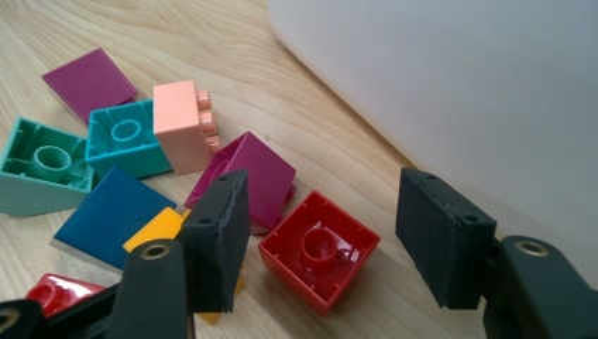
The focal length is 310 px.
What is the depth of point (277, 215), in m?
0.124
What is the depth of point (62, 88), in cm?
15.1
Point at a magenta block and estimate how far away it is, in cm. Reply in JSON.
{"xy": [90, 82], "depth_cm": 15.7}
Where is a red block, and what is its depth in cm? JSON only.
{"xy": [316, 250], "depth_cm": 11.3}
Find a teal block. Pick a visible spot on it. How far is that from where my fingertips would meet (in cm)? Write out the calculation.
Where the fingertips would meet: pixel (322, 193), depth ≈ 11.2 cm
Teal block: pixel (47, 173), depth ≈ 13.2 cm
Forward = object depth − fingertip depth = 13.2 − 11.2 = 2.0 cm
Right of the fingertips ≈ -11.8 cm
Down from the fingertips ≈ -0.7 cm
Total distance = √(forward² + right² + down²) = √(2.0² + (-11.8)² + (-0.7)²) = 12.0 cm
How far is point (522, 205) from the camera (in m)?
0.103
